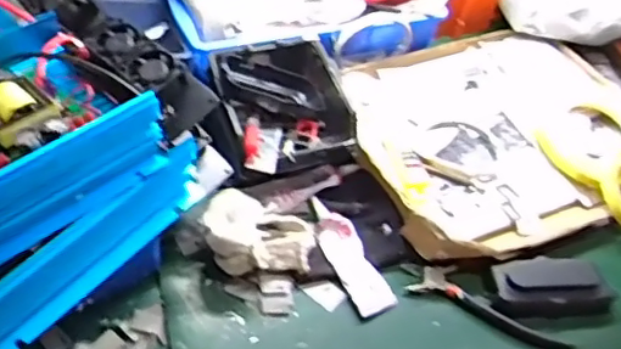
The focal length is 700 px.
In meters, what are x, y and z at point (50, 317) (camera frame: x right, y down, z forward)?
(-0.185, 0.103, 0.487)

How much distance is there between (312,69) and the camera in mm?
717

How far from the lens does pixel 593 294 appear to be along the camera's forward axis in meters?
0.61

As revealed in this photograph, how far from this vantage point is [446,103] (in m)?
0.76

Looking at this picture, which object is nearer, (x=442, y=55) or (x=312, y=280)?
(x=312, y=280)

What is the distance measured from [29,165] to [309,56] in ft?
1.12

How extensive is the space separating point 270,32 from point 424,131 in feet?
0.62

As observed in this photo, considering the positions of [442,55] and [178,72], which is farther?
[442,55]

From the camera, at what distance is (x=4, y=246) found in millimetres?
453

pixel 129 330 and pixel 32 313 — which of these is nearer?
pixel 32 313

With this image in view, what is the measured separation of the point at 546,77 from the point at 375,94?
19.6cm

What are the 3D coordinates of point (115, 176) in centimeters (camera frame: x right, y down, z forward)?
(-14.2, 0.2, 49.8)

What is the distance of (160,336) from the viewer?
56.8cm

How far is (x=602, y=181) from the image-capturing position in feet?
2.24

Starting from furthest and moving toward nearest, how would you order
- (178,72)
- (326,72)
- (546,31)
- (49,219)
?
(546,31) → (326,72) → (178,72) → (49,219)

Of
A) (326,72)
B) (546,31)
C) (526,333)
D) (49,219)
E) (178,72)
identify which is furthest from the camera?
(546,31)

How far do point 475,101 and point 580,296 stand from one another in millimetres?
239

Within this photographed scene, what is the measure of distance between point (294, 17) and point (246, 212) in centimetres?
23.3

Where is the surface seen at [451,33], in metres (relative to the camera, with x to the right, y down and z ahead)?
(0.171, -0.173, 0.865)

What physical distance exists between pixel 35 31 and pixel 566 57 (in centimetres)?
56.5

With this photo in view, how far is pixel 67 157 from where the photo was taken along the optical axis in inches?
18.59

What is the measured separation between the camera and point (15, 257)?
1.537 feet

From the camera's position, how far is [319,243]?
0.64 meters
